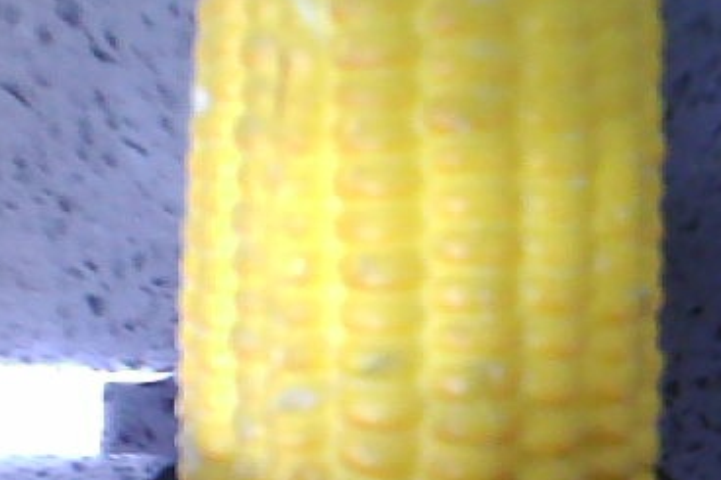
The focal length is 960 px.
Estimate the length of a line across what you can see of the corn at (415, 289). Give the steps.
Real span: about 4.4 cm
Edge pixels: (185, 287), (659, 292)
Apparent span = sqrt((659 - 185)^2 + (292 - 287)^2) = 474 px
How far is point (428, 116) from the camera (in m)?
0.079
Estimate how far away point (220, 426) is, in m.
0.086
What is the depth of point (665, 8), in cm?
14.6
